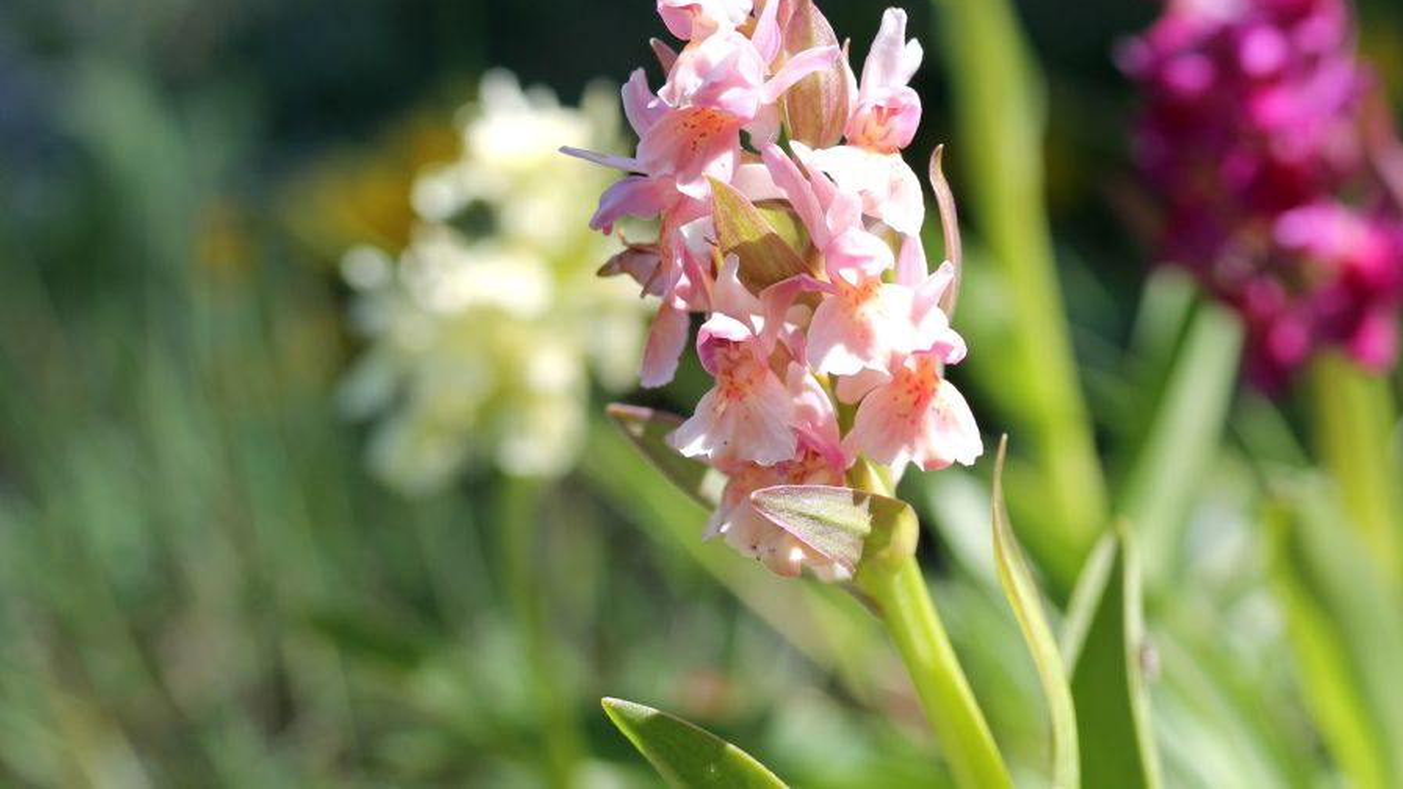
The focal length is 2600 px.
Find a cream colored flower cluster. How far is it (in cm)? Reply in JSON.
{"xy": [495, 299], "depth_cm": 33.8}
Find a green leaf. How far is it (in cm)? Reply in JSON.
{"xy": [1184, 435], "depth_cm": 38.8}
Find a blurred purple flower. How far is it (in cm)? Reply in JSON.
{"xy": [1276, 136], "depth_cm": 34.8}
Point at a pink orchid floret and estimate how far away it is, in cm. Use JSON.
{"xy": [832, 230], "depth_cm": 23.4}
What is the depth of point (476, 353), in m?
0.343
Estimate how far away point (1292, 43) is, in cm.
34.9
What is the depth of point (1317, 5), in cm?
35.0
